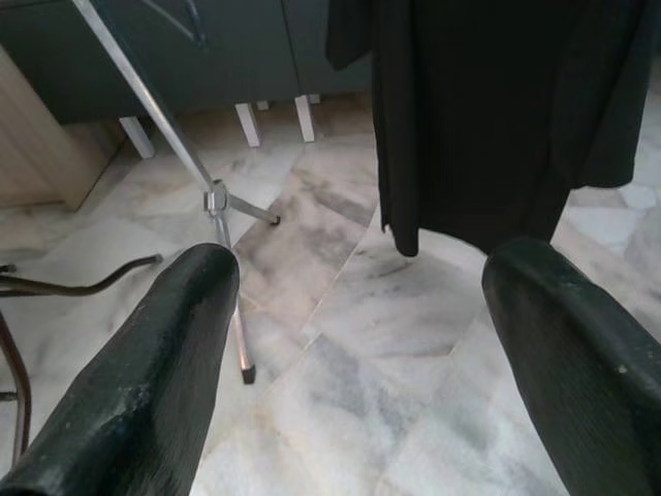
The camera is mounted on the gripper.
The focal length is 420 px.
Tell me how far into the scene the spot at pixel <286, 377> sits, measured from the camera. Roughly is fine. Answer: 81 cm.
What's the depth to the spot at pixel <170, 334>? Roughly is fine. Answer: 7 cm.
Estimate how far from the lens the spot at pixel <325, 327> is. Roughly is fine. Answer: 88 cm.
